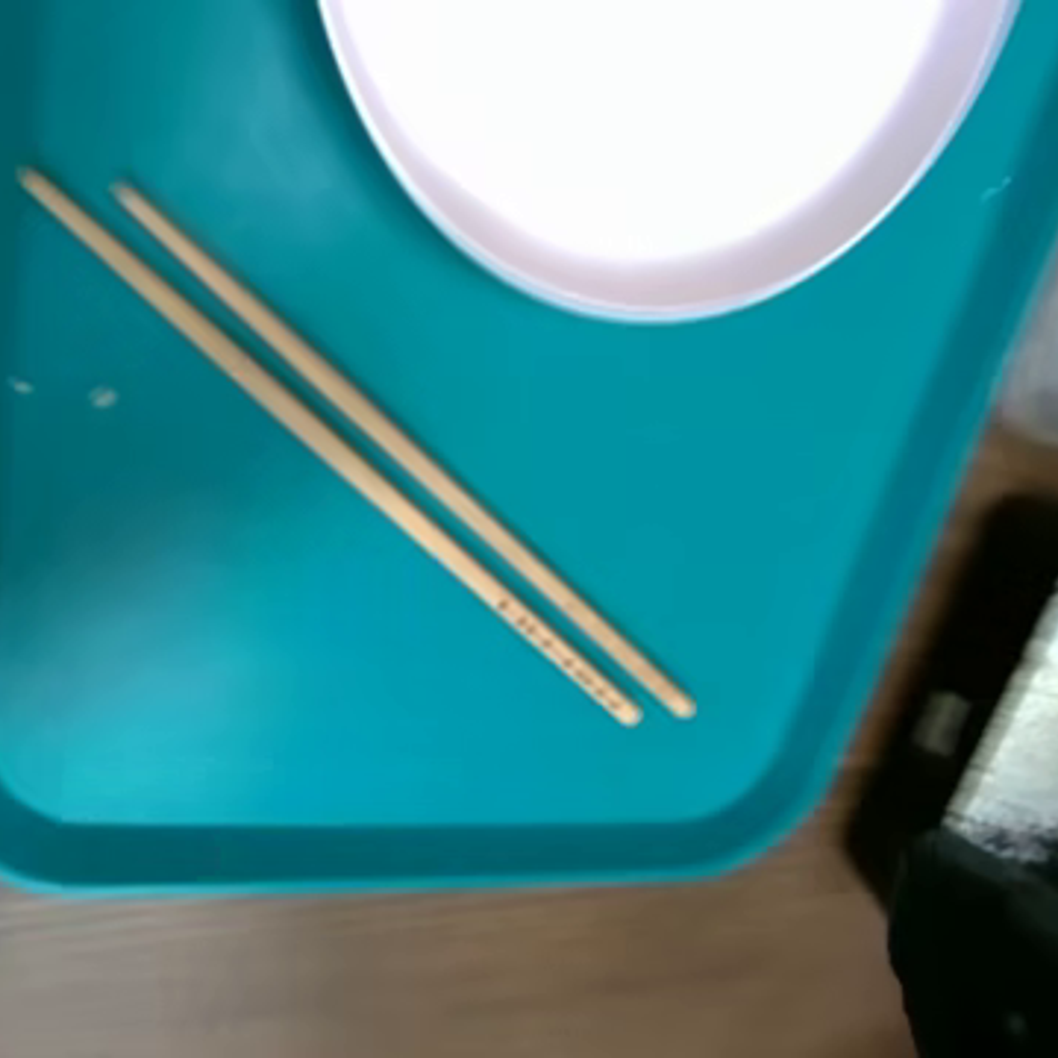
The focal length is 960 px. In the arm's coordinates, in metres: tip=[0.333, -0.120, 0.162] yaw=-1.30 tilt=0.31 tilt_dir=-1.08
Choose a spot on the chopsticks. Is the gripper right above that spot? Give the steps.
Chopsticks: pixel (339, 451)
Spot straight below the gripper: (237, 419)
Error right in the picture ≈ 0.026 m
Error up in the picture ≈ -0.010 m
Picture right, in the arm's axes = (cos(yaw), sin(yaw)) = (cos(-1.30), sin(-1.30)) = (0.267, -0.964)
Picture up, in the arm's axes = (-sin(yaw), cos(yaw)) = (0.964, 0.267)
Move = error right × picture right + error up × picture up = 0.026 × (0.267, -0.964) + (-0.010) × (0.964, 0.267) = (-0.003, -0.028) m
Goal = tip + move = (0.333, -0.120) + (-0.003, -0.028) = (0.330, -0.148) m
Distance to move = √((-0.003)² + (-0.028)²) = 0.028 m
Lined up (within 0.02 m)? 0.028 ≥ 0.02, so no
